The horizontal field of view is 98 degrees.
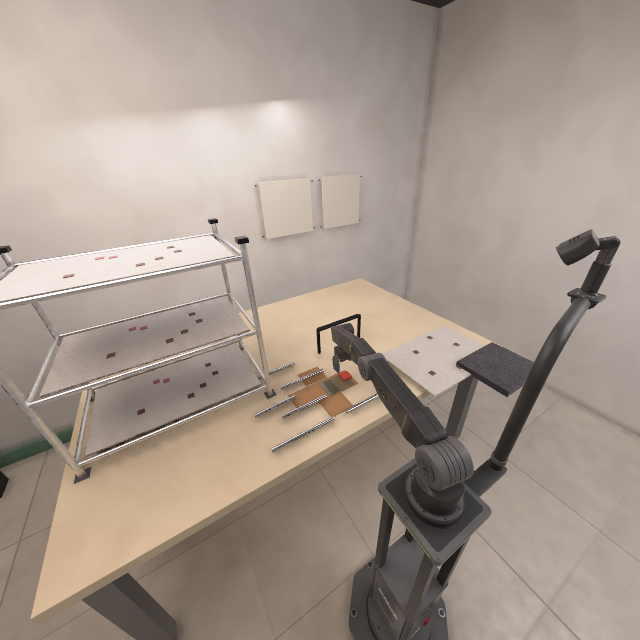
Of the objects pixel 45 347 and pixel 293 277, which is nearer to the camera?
pixel 45 347

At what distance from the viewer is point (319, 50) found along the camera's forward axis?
5.764 feet

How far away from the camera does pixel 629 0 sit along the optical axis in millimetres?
1329

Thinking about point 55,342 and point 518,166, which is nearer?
point 55,342

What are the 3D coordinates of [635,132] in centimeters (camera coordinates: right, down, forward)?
(163.7, -97.3, 142.9)

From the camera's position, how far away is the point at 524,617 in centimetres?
111.0

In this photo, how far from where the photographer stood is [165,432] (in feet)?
3.506

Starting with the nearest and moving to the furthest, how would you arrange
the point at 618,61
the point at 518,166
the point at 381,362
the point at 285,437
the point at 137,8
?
1. the point at 381,362
2. the point at 285,437
3. the point at 137,8
4. the point at 618,61
5. the point at 518,166

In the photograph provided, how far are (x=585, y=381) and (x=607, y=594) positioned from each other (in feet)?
4.093

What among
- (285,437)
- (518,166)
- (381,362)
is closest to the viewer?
(381,362)

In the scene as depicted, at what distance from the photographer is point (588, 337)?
6.061 feet

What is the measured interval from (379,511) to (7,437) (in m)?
2.347

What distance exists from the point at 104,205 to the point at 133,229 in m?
0.171

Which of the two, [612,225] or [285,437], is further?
[612,225]

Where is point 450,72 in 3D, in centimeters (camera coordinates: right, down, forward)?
(99.5, -188.7, 210.1)

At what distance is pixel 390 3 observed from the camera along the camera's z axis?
6.085 feet

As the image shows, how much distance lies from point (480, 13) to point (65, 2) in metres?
2.365

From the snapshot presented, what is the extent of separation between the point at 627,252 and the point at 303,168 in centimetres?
206.2

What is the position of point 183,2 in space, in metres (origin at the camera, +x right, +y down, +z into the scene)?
(-0.680, -1.581, 1.372)

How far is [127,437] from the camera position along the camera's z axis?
0.991 metres

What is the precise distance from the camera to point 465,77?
202.4 centimetres

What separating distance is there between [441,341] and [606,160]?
1.393 m

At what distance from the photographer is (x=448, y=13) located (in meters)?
1.999
